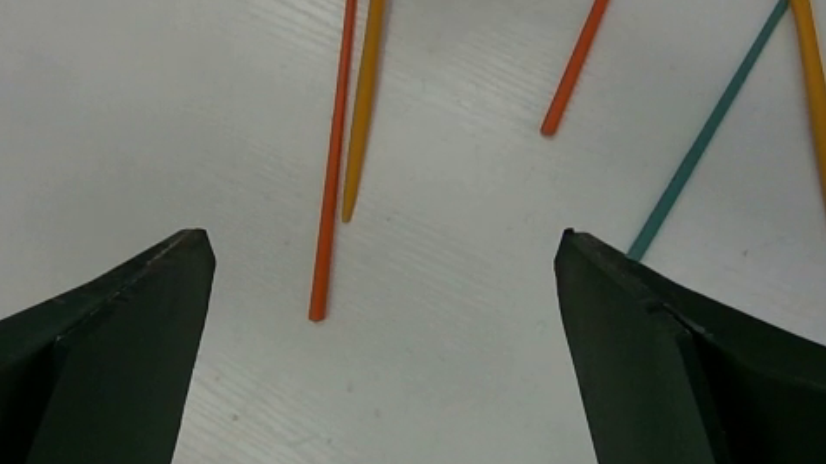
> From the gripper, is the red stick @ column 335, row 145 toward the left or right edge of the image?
Left
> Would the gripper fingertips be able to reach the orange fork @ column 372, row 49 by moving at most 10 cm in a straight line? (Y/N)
N
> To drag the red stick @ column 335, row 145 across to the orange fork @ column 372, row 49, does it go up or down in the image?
Up
